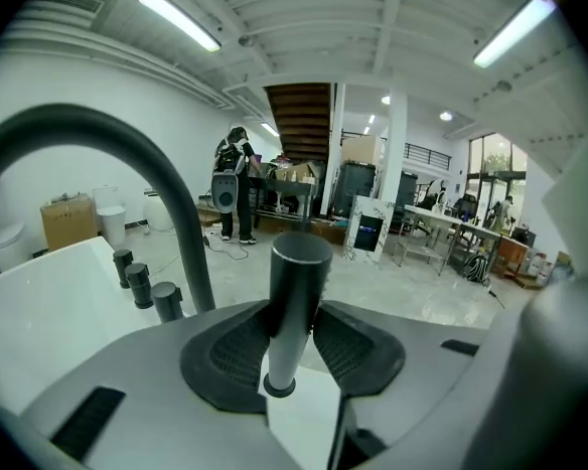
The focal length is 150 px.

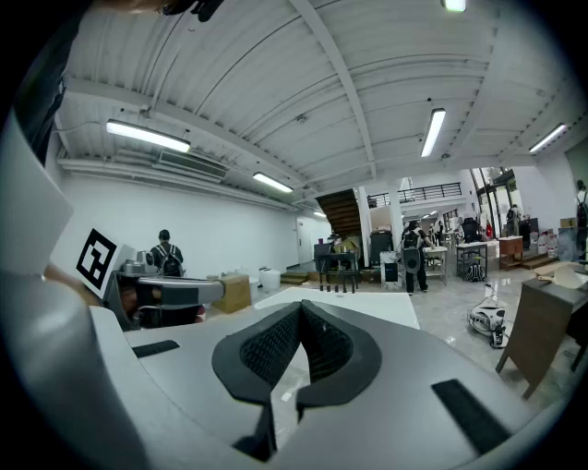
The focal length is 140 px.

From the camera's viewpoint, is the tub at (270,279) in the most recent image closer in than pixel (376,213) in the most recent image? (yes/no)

Yes.

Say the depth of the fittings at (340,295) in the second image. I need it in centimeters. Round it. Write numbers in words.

One hundred forty-six centimetres.

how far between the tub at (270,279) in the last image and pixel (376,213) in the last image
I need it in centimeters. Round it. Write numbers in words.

Four hundred thirty centimetres.

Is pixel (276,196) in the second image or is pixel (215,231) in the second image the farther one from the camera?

Pixel (276,196) in the second image.

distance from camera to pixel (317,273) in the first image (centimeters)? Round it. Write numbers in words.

Seven centimetres.

